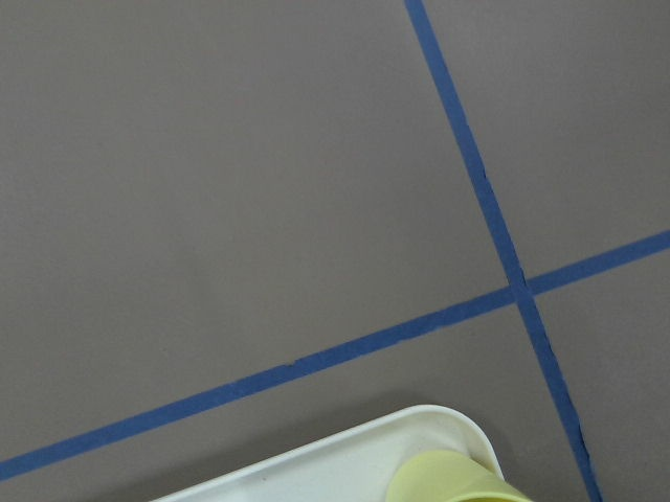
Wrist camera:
What's the camera depth reading for point x=208, y=116? Round it. Don't use digits. twenty-eight centimetres
How far is point x=4, y=261 from where the picture was taken? Round it. Don't use digits. twenty-seven centimetres
Tell me how far into the scene point x=82, y=180 sits, measured from the camera. Round it. Don't use digits. twenty-eight centimetres
What is the distance between the camera and point x=247, y=337? Round it. Don't use digits. twenty-seven centimetres
From the camera, how far is point x=273, y=472? Round it. Don't use digits. twenty-six centimetres
Check: point x=210, y=243 nearer than 16 centimetres to camera? no
how far is it point x=273, y=472 to point x=82, y=180
Round it. Don't use digits. nineteen centimetres
For this image, determine the depth of point x=583, y=82. Round it. Don't use digits. twenty-eight centimetres
